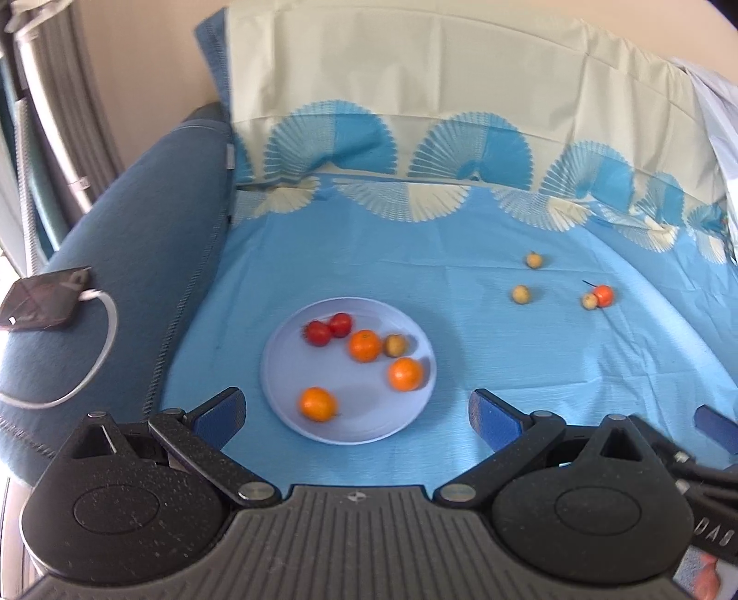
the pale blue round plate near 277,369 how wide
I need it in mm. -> 201 millimetres.
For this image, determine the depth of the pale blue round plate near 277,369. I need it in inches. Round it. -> 15 inches.
